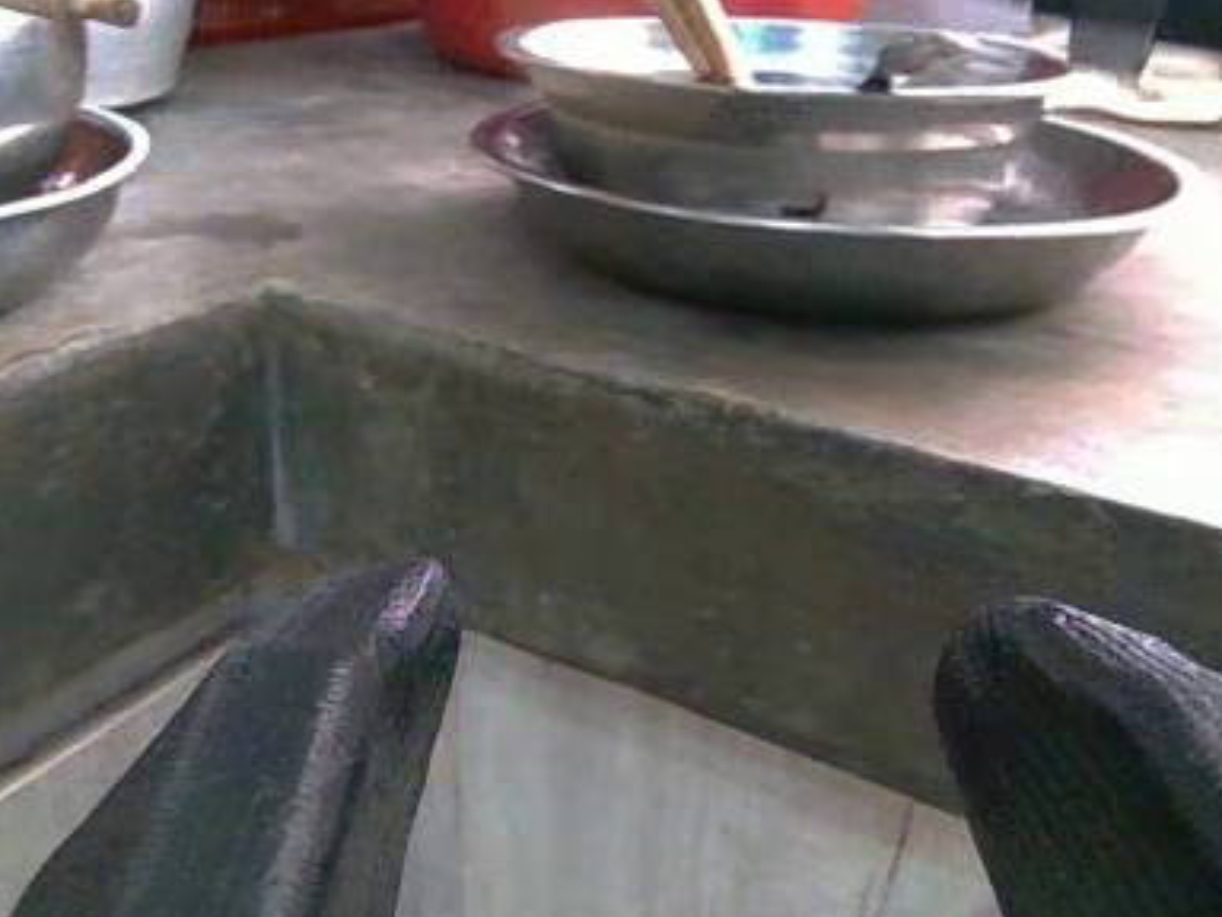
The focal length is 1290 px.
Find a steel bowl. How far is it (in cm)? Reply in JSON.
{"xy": [793, 144], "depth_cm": 29.3}
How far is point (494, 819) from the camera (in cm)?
37.0
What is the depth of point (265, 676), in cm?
7.8
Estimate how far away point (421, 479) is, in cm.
30.2
